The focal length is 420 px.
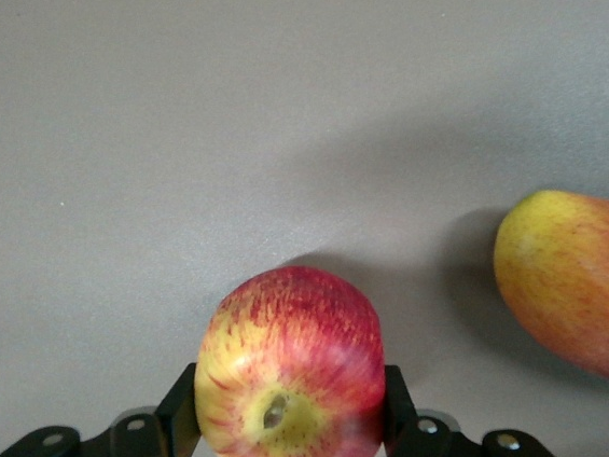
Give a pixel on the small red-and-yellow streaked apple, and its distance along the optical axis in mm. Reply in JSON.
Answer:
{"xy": [290, 377], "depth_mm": 127}

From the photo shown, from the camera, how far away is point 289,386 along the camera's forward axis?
5.02 inches

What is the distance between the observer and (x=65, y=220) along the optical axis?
0.700 feet

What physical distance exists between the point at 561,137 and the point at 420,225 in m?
0.070

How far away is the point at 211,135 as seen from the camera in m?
0.200

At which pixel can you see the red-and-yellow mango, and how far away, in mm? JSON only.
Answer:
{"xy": [590, 289], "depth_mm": 130}

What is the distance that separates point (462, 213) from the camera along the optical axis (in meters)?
0.183

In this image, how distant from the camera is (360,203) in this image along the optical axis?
0.190 meters

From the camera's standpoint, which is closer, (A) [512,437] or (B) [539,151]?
(A) [512,437]

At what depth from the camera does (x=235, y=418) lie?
129 mm

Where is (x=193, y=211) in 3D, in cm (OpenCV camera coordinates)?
(-5.3, -0.8, 20.3)

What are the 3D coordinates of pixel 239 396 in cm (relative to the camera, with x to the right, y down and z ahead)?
(-2.0, 5.2, 12.8)

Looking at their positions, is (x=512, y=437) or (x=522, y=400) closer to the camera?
(x=512, y=437)

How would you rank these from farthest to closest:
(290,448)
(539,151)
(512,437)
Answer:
1. (539,151)
2. (290,448)
3. (512,437)

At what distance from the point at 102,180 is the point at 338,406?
0.158 m

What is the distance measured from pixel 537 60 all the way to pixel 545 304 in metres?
0.106

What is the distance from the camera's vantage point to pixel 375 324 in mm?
145

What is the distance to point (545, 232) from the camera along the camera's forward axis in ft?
0.459

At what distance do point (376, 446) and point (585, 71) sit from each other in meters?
0.173
